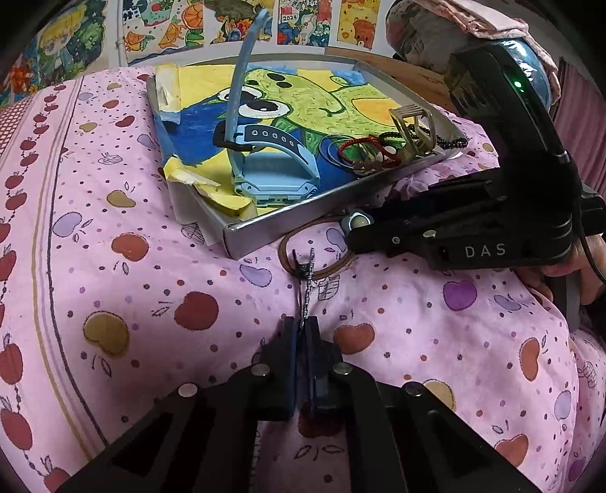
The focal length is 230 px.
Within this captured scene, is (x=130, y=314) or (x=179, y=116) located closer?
(x=130, y=314)

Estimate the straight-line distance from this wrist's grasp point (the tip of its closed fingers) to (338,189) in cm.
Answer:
8.2

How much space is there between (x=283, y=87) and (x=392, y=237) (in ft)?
0.802

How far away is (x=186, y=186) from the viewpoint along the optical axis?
0.343 feet

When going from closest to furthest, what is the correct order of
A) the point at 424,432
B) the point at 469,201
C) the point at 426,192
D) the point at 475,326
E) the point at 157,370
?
1. the point at 424,432
2. the point at 157,370
3. the point at 475,326
4. the point at 469,201
5. the point at 426,192

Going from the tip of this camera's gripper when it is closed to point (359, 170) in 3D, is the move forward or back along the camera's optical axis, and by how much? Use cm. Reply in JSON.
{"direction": "forward", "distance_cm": 4.1}

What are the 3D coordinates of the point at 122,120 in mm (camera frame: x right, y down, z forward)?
(-166, -136, 140)

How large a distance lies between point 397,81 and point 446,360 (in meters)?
0.403

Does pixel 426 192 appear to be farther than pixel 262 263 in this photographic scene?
Yes

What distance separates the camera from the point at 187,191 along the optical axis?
10.8 cm

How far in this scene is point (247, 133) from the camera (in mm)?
112

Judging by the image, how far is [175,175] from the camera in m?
0.094

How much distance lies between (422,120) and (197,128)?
0.219 m

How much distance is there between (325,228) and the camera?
0.146m

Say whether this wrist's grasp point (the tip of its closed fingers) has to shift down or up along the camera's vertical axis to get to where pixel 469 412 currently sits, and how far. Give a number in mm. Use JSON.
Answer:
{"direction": "down", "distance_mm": 28}

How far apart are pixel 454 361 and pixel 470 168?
22.6 centimetres

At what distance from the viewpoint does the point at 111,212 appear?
0.095 m

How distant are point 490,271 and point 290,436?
0.480ft

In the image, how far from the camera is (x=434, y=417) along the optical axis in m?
0.049

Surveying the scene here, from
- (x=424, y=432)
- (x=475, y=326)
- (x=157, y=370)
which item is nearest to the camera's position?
(x=424, y=432)

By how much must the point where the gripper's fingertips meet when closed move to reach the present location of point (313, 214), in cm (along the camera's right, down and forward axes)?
(0.9, -6.5, 0.9)

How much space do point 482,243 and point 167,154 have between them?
15.5 centimetres

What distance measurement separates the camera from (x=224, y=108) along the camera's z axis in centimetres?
19.2

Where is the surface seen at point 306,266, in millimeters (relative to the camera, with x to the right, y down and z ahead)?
(4, 1, 128)

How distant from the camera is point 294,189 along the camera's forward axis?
14.0cm

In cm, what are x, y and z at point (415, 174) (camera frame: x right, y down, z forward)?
(10.4, -8.0, 17.8)

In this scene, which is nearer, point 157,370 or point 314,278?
point 157,370
